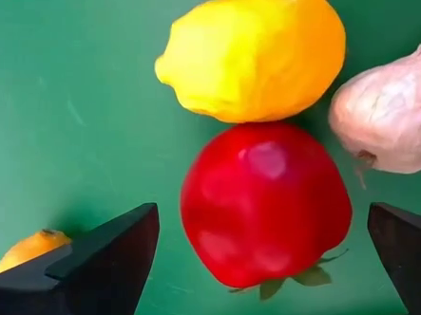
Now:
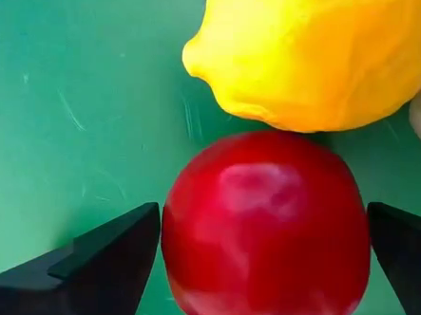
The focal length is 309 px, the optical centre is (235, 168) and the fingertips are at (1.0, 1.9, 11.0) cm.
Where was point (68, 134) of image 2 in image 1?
[73, 131]
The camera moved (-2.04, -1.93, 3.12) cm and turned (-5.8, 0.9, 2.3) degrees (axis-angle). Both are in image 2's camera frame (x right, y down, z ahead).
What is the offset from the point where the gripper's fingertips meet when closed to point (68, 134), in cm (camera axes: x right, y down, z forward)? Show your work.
Same point in image 1: (73, 131)
Lens distortion: small
With the camera's turn undone = (73, 131) rotated by (5.8, -0.9, -2.3) degrees = (62, 105)
Disparity in y = 105 − 134 = -29 px
Pixels from centre = 105 − 168 = -63 px
Depth = (focal length × move down − pixels from centre × move ahead) ÷ disparity = (309 × (-1.93) − (-63) × 3.12) ÷ (-29) = (-596.37 − (-196.56)) ÷ (-29) = -399.81 ÷ (-29) = 13.8 cm
Right of the camera = (x − centre x) × depth ÷ focal length = (68 − 235) × 13.8 ÷ 309 = -7.5 cm
Down from the camera = (y − centre y) × depth ÷ focal length = (134 − 168) × 13.8 ÷ 309 = -1.5 cm
From the fingertips = (right, down, depth) − fingertips = (-7.5, -1.5, 13.8) − (1.0, 1.9, 11.0) = (-8.5, -3.4, 2.8) cm
Between the fingers? no
